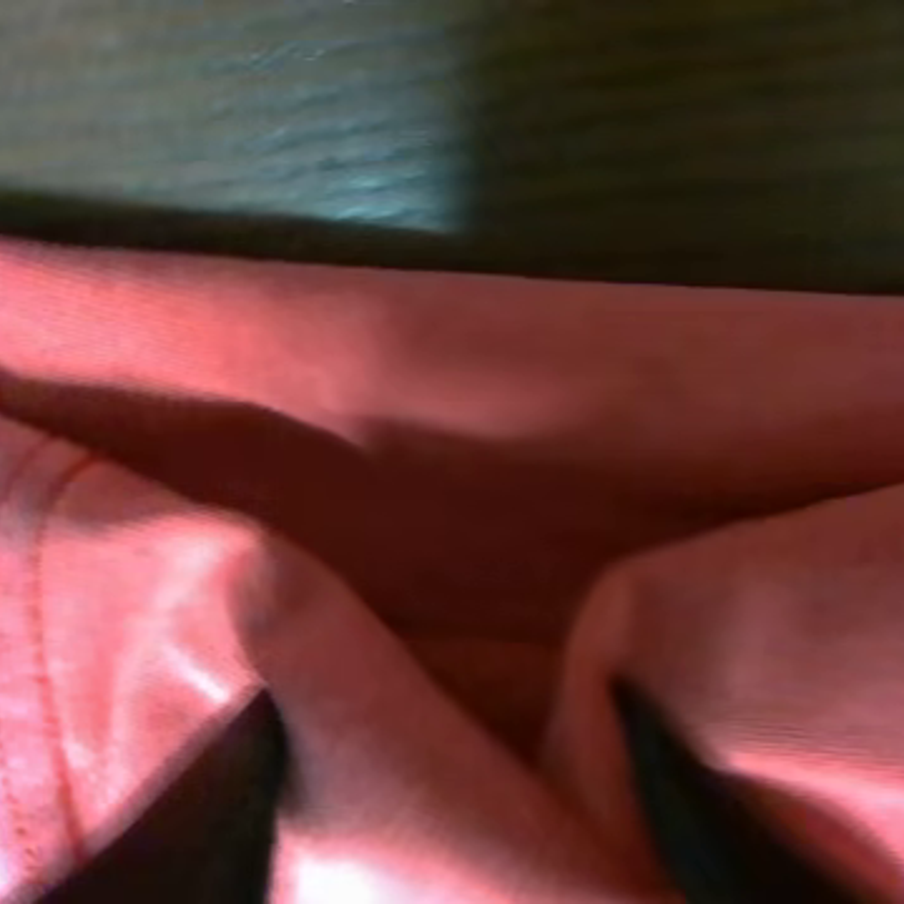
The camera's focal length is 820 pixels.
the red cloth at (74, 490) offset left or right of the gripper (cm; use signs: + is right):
-4.6
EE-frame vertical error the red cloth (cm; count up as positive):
+2.3
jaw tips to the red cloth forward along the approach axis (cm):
2.0
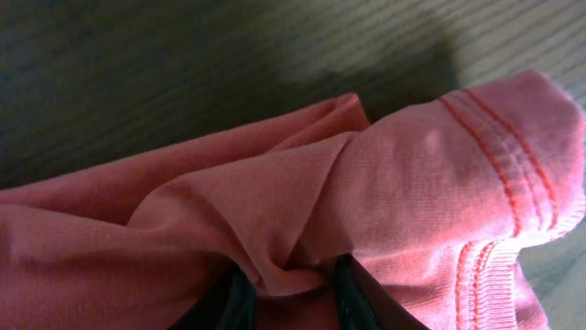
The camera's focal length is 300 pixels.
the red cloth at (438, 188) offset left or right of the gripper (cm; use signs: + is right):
+3.5
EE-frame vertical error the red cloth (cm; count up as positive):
+3.6
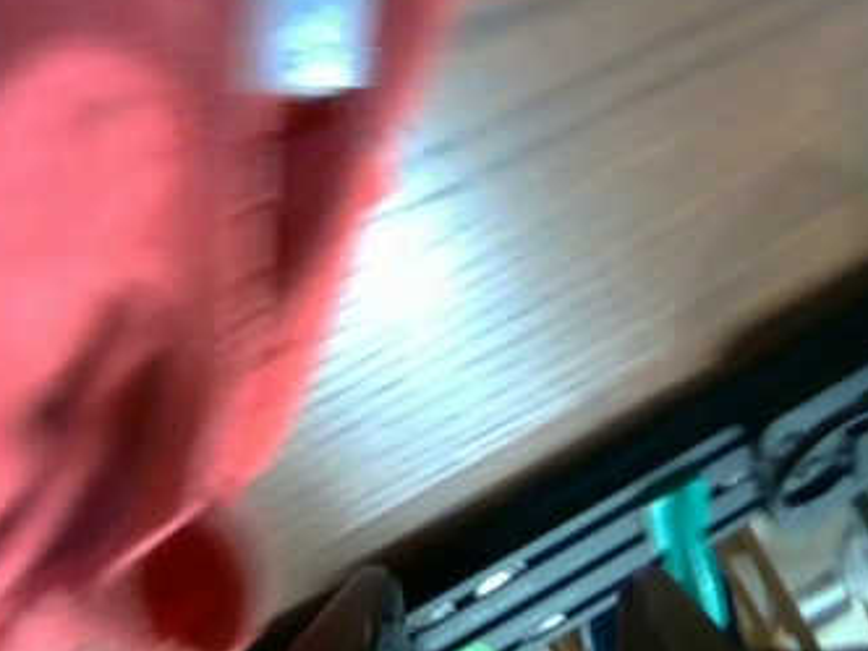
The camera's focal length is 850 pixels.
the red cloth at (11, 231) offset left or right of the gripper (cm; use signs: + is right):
-7.4
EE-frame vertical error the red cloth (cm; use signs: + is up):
+2.7
